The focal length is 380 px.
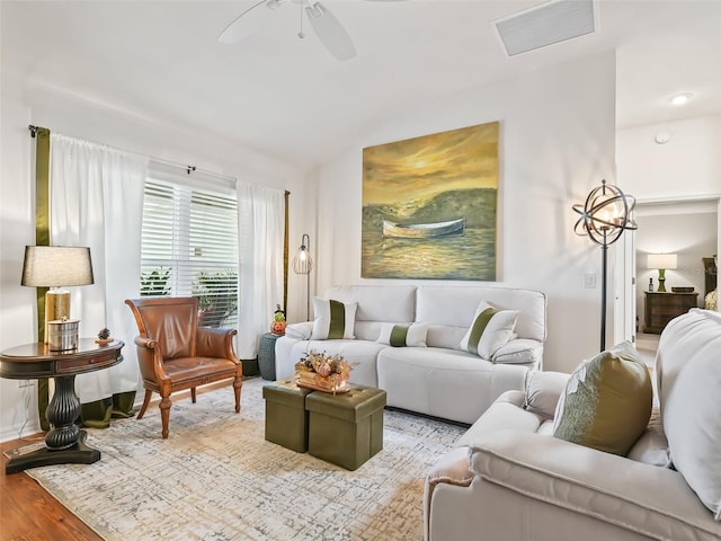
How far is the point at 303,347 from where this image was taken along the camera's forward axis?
12.0ft

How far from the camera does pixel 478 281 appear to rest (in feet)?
12.3

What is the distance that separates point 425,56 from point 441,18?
48cm

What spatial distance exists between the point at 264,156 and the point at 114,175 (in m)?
1.74

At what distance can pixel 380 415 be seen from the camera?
2.41 meters

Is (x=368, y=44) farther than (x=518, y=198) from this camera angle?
No

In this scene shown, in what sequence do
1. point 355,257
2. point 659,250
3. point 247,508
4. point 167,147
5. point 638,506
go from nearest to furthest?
point 638,506 < point 247,508 < point 167,147 < point 355,257 < point 659,250

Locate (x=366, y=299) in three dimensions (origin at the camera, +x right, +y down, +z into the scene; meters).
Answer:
(0.07, 0.31, 4.07)

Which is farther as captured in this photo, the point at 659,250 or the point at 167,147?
the point at 659,250

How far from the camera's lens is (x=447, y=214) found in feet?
12.8

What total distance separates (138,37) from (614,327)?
4.28 meters

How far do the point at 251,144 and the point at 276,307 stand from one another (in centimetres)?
188

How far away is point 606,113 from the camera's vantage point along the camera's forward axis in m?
3.20

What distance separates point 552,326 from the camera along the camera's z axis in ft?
11.3

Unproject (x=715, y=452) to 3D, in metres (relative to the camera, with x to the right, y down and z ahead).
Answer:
(0.80, 0.41, 0.85)

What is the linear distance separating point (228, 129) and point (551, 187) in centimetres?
319

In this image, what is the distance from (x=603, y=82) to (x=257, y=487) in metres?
3.99

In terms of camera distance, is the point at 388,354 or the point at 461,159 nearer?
the point at 388,354

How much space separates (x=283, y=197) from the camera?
4.63 meters

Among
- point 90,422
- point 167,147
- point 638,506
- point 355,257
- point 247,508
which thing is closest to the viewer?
point 638,506

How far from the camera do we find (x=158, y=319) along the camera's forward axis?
3121 millimetres

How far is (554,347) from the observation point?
3.43 metres

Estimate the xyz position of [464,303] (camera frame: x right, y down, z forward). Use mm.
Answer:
(976, 311, 3521)
